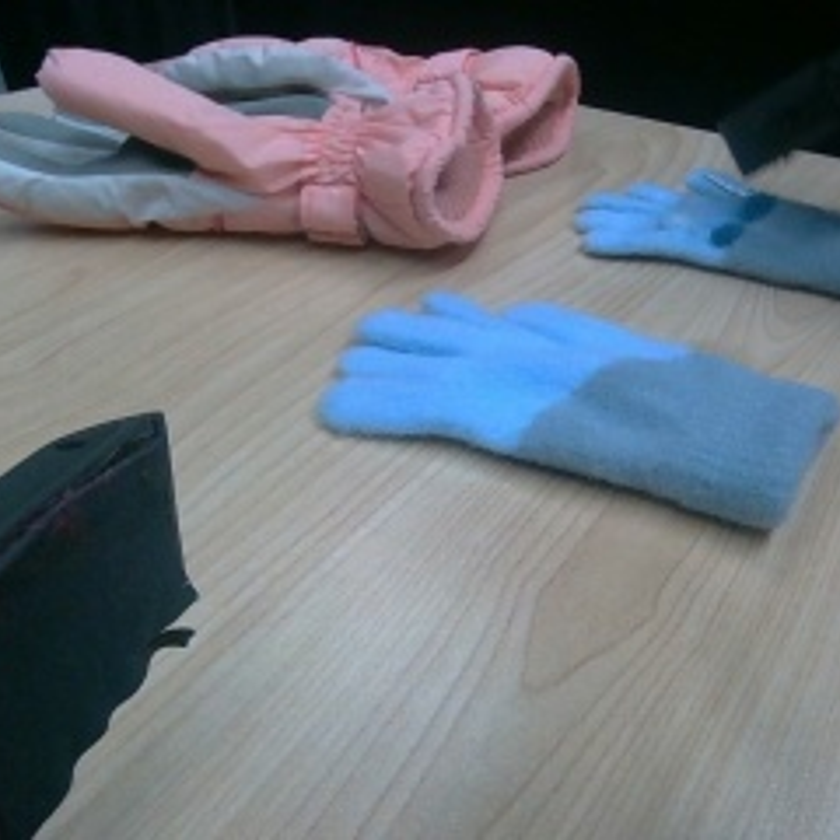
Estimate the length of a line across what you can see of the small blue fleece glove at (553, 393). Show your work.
Real size ≈ 12.8 cm
Edge pixels: (351, 347), (815, 453)
Size in the image = sqrt((815 - 351)^2 + (453 - 347)^2) = 476 px
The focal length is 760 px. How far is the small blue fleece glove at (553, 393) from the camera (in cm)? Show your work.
Distance from the camera = focal length * real size / size in the image = 760 * 12.8 / 476 = 20.4 cm
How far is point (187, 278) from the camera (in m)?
0.273
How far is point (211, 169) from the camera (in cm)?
27.5
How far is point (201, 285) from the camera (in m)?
0.270
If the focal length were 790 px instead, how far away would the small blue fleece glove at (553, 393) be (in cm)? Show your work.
Distance from the camera = focal length * real size / size in the image = 790 * 12.8 / 476 = 21.2 cm
